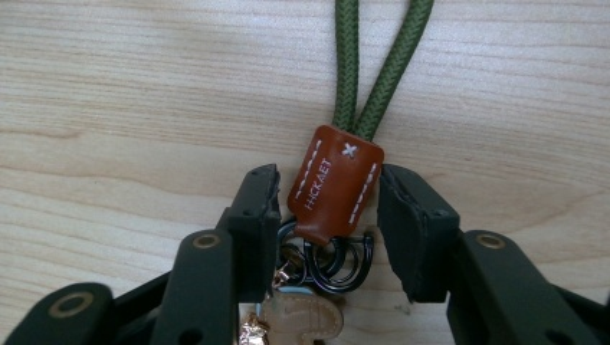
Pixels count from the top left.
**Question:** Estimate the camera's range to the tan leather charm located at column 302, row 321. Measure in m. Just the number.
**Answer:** 0.120

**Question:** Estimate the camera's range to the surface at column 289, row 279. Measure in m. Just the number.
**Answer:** 0.118

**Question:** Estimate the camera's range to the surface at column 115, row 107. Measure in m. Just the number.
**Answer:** 0.117

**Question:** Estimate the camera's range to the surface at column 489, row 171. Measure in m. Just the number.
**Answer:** 0.109

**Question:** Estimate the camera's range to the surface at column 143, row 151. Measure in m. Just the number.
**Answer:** 0.120

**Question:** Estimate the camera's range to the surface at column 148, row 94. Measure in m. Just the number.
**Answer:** 0.115

